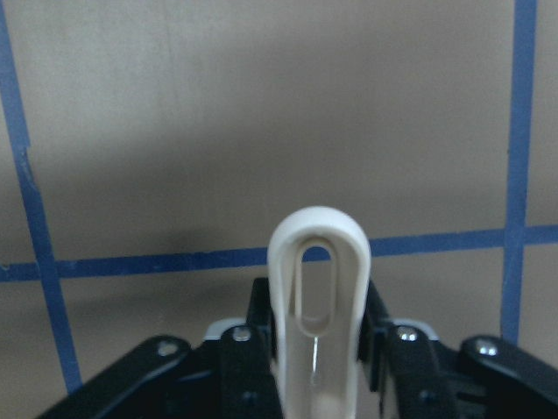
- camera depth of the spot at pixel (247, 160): 20.5 cm.
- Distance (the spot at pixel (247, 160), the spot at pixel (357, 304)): 9.9 cm.
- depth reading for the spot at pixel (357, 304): 13.5 cm.
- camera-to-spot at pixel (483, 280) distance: 21.4 cm.
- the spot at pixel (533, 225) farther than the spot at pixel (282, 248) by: 7.6 cm.
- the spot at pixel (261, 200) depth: 20.9 cm.
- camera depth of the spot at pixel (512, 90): 19.7 cm.
